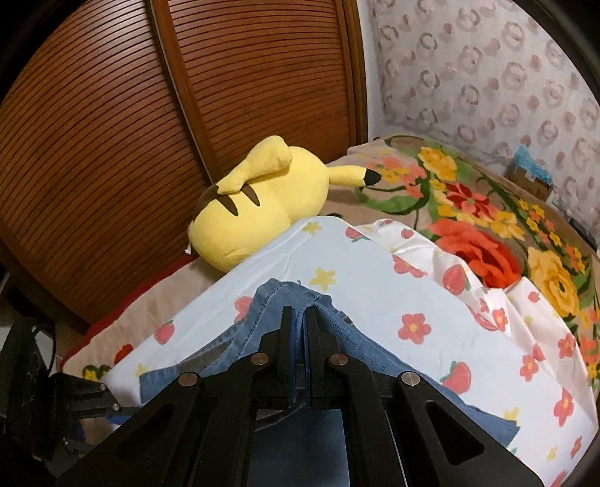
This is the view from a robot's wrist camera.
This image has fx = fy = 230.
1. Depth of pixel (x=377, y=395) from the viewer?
around 6.2 cm
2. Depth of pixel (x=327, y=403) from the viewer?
around 6.8 cm
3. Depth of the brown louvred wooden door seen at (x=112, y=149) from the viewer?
around 41.7 cm
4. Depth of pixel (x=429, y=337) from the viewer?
around 20.2 cm
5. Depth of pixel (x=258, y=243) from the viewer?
around 48.5 cm
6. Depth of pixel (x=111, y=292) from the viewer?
around 58.9 cm
